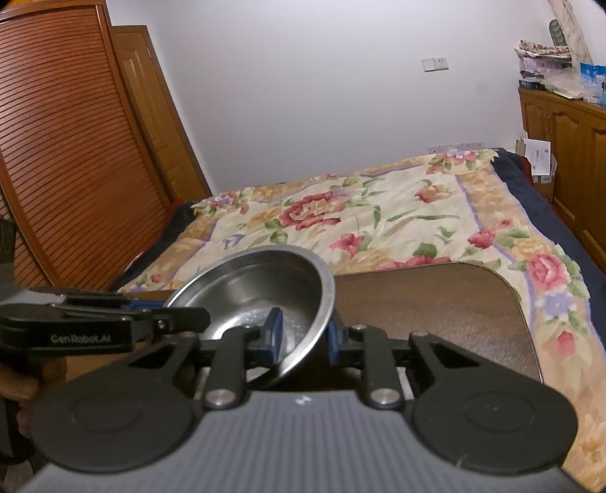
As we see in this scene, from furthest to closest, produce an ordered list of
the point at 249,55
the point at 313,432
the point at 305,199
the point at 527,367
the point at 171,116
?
the point at 171,116, the point at 249,55, the point at 305,199, the point at 527,367, the point at 313,432

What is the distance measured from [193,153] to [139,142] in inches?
42.65

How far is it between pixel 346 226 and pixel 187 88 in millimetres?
1892

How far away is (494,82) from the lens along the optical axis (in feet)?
4.171

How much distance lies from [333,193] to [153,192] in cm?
84.6

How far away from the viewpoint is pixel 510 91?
126.0cm

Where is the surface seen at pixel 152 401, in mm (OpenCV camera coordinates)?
(-33, 33, 48)

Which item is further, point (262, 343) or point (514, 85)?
point (514, 85)

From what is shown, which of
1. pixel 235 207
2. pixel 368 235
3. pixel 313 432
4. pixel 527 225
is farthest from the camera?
pixel 235 207

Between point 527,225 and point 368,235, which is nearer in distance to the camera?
point 527,225

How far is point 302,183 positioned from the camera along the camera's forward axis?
4.246 ft

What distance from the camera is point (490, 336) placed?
0.424ft

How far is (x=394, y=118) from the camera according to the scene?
1647 millimetres

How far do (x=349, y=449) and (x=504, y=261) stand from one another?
0.638 metres

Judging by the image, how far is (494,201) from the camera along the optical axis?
693mm

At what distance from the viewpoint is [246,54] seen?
1597 mm

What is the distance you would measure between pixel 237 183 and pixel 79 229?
1537 mm

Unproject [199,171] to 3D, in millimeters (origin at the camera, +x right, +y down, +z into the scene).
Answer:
(-882, -651, 2181)

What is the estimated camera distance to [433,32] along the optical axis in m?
1.224

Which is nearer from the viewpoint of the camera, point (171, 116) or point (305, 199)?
point (305, 199)

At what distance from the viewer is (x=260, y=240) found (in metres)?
0.955

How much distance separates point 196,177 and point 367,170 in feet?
5.060

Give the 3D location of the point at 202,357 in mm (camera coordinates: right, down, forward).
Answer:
(-37, 40, 92)
